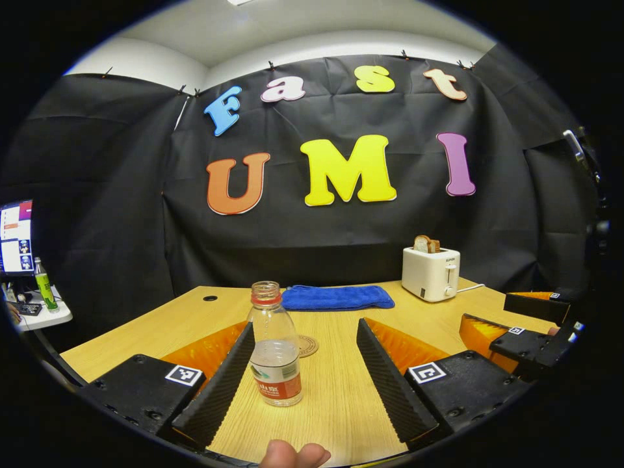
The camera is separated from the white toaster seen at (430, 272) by 46.0 cm.
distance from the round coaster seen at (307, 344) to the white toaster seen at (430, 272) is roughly 36.1 cm
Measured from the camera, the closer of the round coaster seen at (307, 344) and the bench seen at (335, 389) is the bench.
